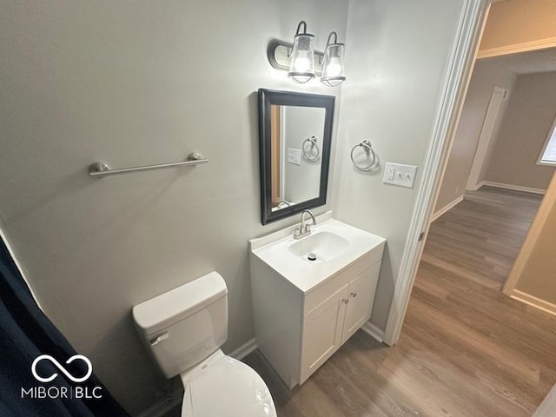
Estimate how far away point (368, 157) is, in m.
1.470
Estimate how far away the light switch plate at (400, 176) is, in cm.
135.6
